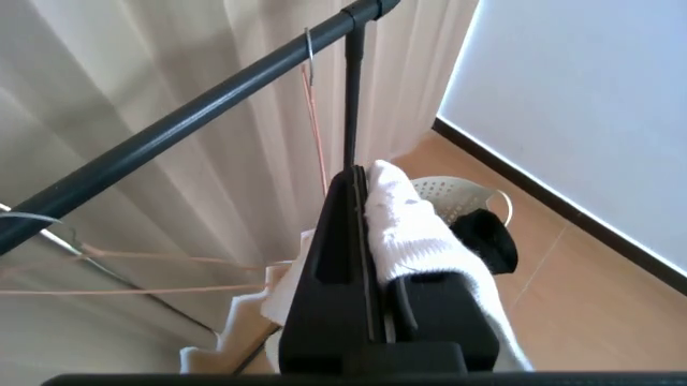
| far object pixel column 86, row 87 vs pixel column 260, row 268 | pixel column 260, row 268 |
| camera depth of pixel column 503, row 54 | 134.3 cm |
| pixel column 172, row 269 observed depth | 89.1 cm |
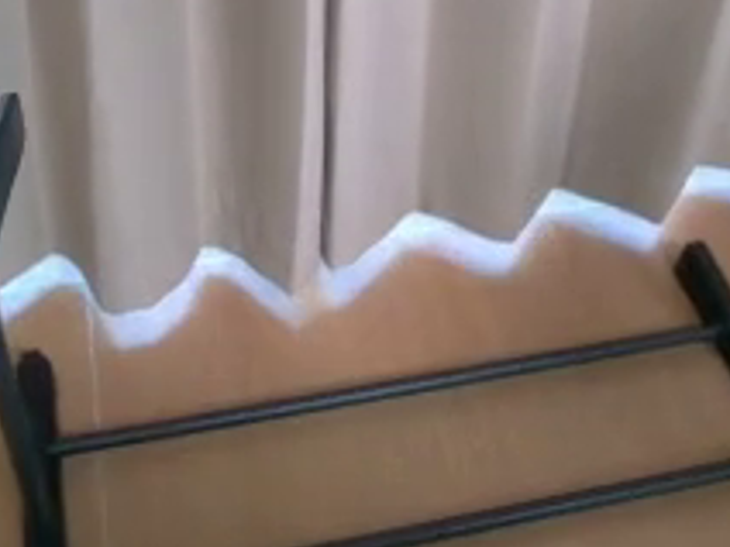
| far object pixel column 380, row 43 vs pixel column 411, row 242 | pixel column 411, row 242 |
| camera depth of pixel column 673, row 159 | 129.6 cm |
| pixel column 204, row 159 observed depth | 117.6 cm |
